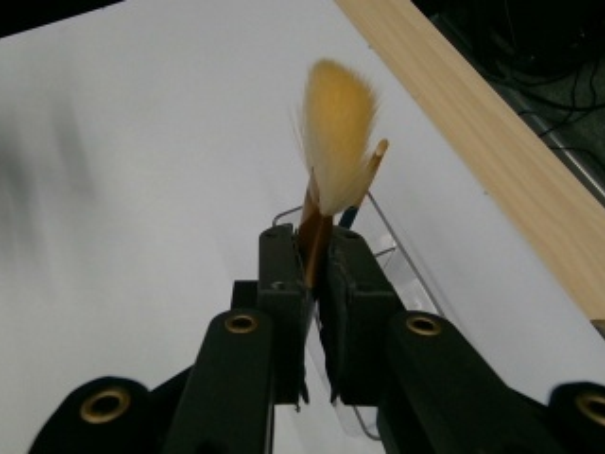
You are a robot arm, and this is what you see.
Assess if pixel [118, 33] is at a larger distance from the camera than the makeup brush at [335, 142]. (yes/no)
Yes
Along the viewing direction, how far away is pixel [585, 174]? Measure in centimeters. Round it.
~148 centimeters
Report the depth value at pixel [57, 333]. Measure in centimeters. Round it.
~30 centimeters
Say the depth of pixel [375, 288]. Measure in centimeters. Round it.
~8 centimeters
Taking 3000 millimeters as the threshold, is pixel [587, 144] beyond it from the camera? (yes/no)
No
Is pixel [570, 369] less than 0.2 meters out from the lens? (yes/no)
No
